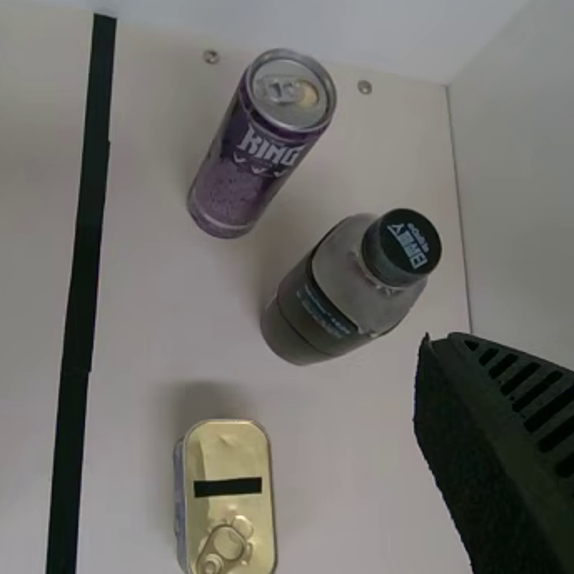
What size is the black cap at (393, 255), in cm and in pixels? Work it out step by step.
Physical size ≈ 4.1 cm
Edge pixels: (375, 274), (428, 221)
Size in pixels = √((428 - 375)² + (274 - 221)²) = 75 px
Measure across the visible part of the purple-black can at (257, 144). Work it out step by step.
Physical size ≈ 5.2 cm
Edge pixels: (220, 127), (297, 163)
Size in pixels = √((297 - 220)² + (163 - 127)²) = 85 px
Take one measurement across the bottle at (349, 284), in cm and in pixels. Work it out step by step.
Physical size ≈ 6.5 cm
Edge pixels: (313, 248), (392, 327)
Size in pixels = √((392 - 313)² + (327 - 248)²) = 112 px
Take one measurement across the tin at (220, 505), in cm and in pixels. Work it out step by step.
Physical size ≈ 5.9 cm
Edge pixels: (175, 508), (272, 502)
Size in pixels = √((272 - 175)² + (508 - 502)²) = 97 px
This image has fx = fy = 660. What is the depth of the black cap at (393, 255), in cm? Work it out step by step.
Depth = focal length · physical size / size in pixels = 660 · 4.1 / 75 = 36.1 cm
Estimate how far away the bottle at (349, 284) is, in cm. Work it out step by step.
Depth = focal length · physical size / size in pixels = 660 · 6.5 / 112 = 38.3 cm
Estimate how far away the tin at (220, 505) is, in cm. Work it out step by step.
Depth = focal length · physical size / size in pixels = 660 · 5.9 / 97 = 40.1 cm
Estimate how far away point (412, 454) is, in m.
0.491
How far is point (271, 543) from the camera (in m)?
0.397
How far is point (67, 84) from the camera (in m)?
0.500
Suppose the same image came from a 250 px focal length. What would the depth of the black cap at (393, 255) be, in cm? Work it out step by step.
Depth = focal length · physical size / size in pixels = 250 · 4.1 / 75 = 13.7 cm
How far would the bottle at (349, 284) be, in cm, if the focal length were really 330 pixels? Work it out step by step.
Depth = focal length · physical size / size in pixels = 330 · 6.5 / 112 = 19.2 cm
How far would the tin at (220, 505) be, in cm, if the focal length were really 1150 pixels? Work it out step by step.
Depth = focal length · physical size / size in pixels = 1150 · 5.9 / 97 = 69.9 cm
